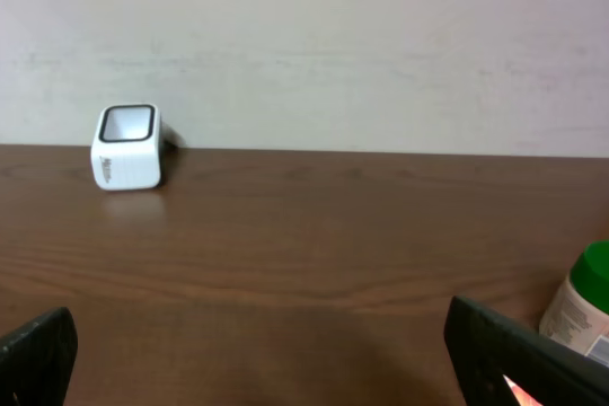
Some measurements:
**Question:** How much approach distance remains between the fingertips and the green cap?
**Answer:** ~131 millimetres

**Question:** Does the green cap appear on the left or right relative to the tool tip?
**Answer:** Right

